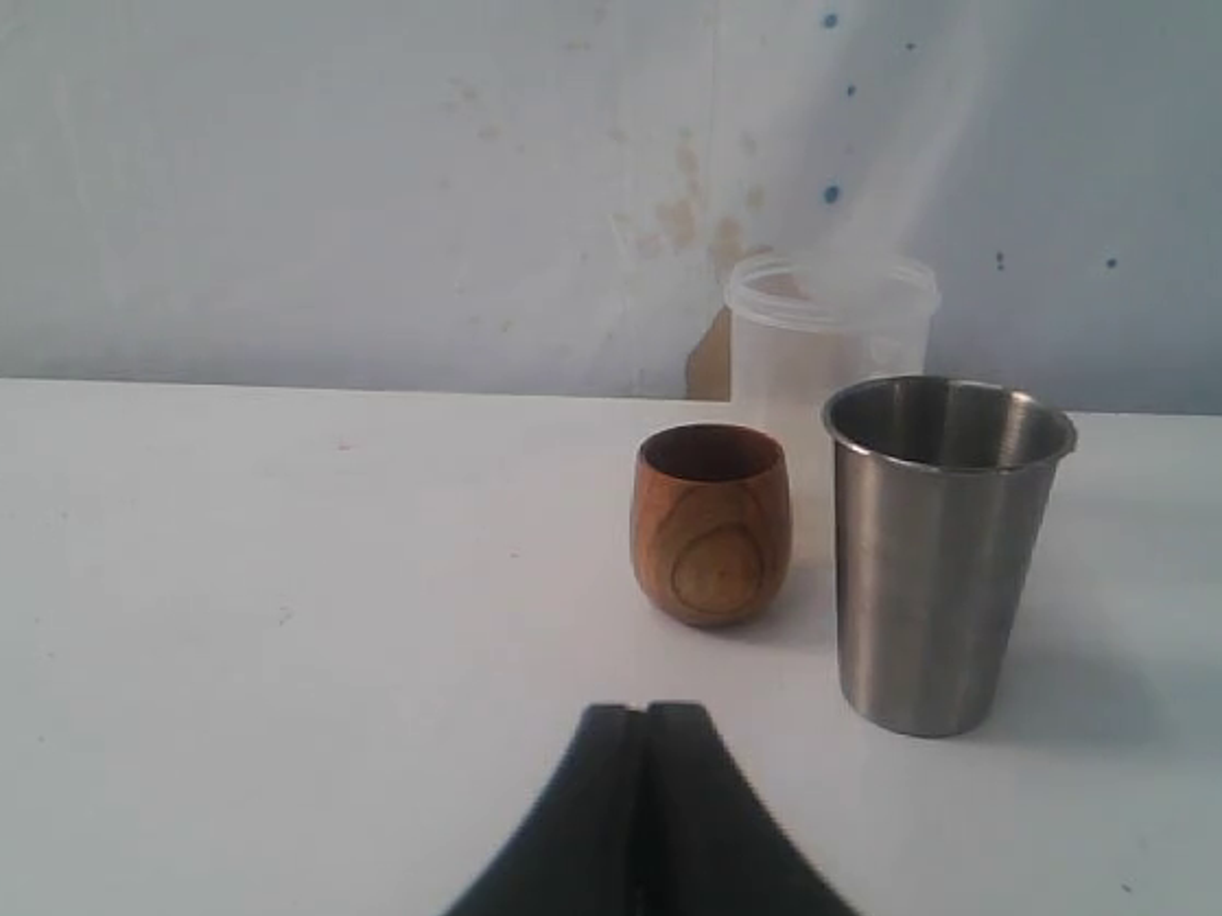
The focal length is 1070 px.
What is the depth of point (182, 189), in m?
0.77
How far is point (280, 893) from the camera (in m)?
0.36
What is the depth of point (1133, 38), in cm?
65.5
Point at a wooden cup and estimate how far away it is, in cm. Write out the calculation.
Position in the image: (709, 519)
Opposite edges: (711, 425), (711, 626)
Size in pixels = 626 - 425 = 201 px
True size ~ 9.4 cm
Distance from the camera = focal length * true size / size in pixels = 1070 * 9.4 / 201 = 50.0 cm
